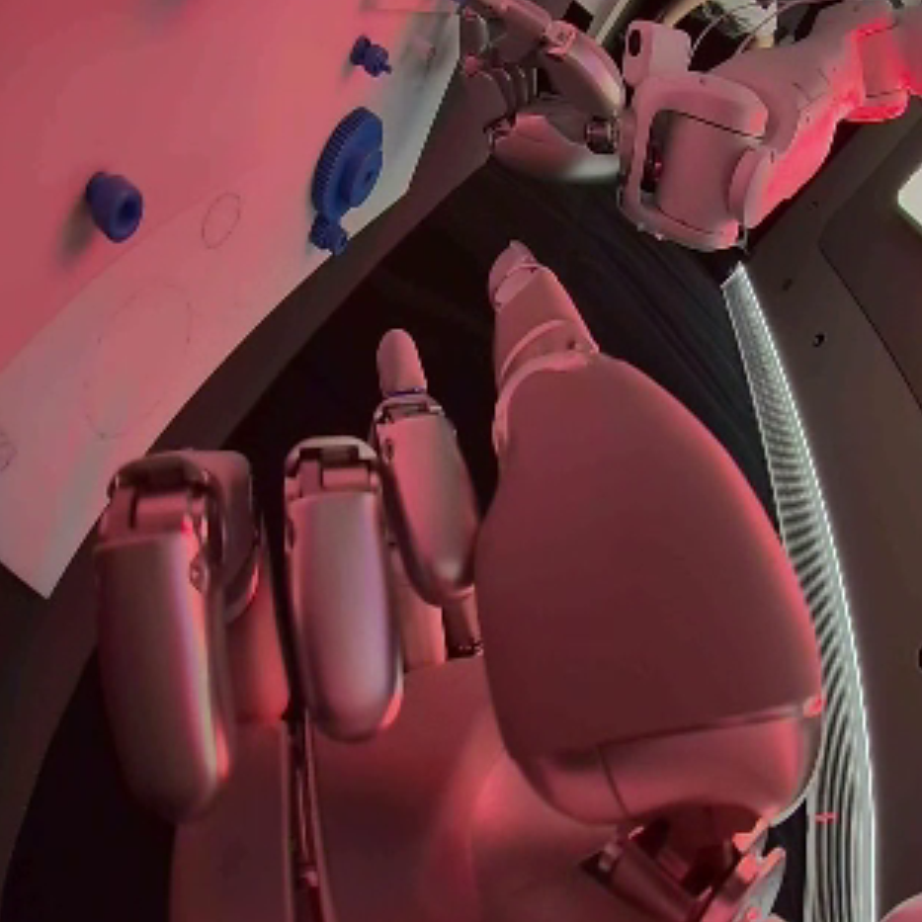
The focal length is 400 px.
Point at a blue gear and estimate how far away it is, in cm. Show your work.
Position in the image: (348, 167)
Edges: (312, 241), (374, 116)
Apparent size = √((374 − 312)² + (241 − 116)²) = 140 px
Real size ≈ 7.4 cm
Distance from the camera = focal length × real size ÷ apparent size = 400 × 7.4 ÷ 140 = 21.1 cm
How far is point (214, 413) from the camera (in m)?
0.23
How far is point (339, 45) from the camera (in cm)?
14.6
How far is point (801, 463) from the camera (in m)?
1.39
